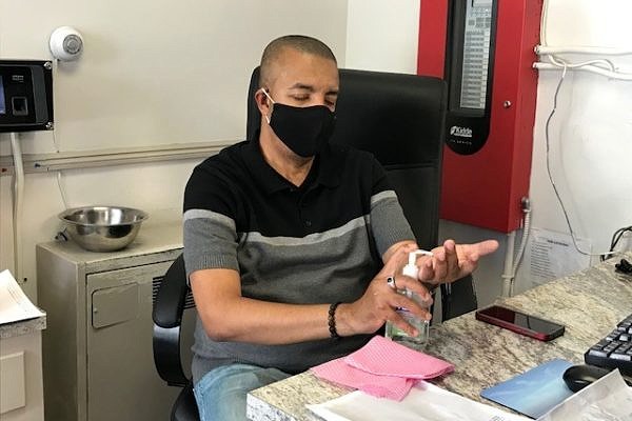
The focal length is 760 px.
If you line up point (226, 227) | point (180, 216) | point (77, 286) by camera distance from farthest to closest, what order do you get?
point (180, 216) → point (77, 286) → point (226, 227)

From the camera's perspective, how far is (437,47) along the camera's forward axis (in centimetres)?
248

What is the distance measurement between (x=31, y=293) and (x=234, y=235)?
1.05m

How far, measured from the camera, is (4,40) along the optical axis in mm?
2145

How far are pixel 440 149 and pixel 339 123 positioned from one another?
0.29 m

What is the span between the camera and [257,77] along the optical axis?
179 cm

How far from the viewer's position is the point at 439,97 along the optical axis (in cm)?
197

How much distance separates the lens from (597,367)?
3.75ft

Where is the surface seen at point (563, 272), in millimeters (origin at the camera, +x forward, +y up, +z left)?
(2434, -196, -787)

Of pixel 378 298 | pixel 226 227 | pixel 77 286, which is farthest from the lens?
pixel 77 286

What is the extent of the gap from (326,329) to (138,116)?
1341 mm

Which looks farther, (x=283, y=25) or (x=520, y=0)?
(x=283, y=25)

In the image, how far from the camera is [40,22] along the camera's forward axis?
86.4 inches

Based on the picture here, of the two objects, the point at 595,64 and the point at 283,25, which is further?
the point at 283,25

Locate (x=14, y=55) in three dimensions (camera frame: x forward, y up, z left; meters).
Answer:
(2.17, 0.44, 0.86)

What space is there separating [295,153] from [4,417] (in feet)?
3.04

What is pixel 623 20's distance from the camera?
86.0 inches

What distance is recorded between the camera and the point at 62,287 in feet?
7.14

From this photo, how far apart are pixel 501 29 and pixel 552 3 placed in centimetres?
18

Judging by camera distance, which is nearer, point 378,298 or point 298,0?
point 378,298

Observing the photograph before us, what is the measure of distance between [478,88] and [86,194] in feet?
4.18

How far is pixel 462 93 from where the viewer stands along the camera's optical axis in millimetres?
2459

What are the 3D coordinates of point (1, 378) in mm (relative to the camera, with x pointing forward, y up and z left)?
(1750, -385, 720)
